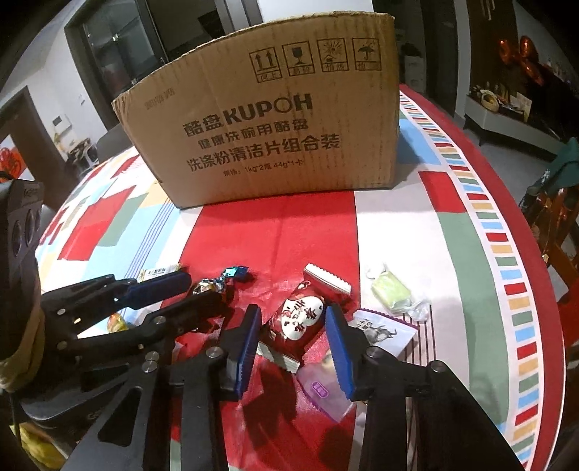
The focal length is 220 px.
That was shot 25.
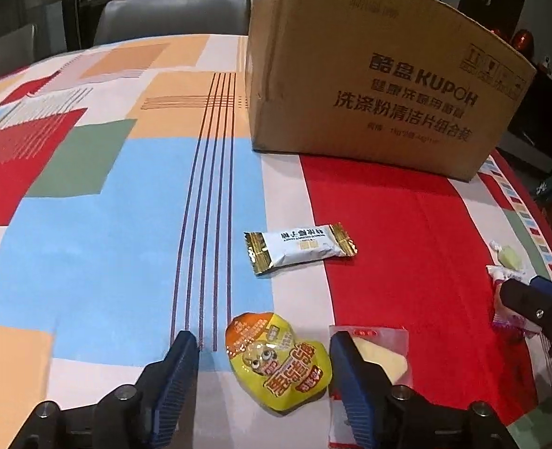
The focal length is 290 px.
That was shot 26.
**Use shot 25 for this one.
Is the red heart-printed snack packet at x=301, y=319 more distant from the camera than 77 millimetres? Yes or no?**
yes

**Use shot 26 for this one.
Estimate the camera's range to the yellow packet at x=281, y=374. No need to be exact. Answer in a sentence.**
The camera sees the yellow packet at x=281, y=374 at a depth of 101 millimetres.

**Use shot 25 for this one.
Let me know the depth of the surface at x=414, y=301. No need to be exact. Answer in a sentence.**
The range from the camera to the surface at x=414, y=301 is 121 millimetres.

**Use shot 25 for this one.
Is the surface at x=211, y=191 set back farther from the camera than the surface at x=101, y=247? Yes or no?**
no

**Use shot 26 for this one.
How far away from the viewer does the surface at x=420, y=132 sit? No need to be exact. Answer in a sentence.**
The z-distance from the camera to the surface at x=420, y=132 is 211 millimetres.

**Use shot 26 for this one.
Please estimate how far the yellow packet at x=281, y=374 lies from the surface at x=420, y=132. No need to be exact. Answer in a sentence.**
The segment joining the yellow packet at x=281, y=374 and the surface at x=420, y=132 has a length of 210 millimetres.

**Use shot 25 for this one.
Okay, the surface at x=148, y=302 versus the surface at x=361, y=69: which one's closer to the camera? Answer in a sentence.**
Between the surface at x=148, y=302 and the surface at x=361, y=69, the one more in the foreground is the surface at x=361, y=69.

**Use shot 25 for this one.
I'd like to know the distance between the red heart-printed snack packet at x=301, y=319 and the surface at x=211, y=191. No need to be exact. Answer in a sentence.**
The 3D distance between the red heart-printed snack packet at x=301, y=319 and the surface at x=211, y=191 comes to 159 millimetres.

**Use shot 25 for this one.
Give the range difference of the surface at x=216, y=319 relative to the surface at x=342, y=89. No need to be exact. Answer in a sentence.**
The difference in camera distance, the surface at x=216, y=319 minus the surface at x=342, y=89, is 31 millimetres.

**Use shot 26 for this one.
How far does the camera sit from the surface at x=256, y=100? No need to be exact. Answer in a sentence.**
The photo places the surface at x=256, y=100 at a depth of 193 millimetres.

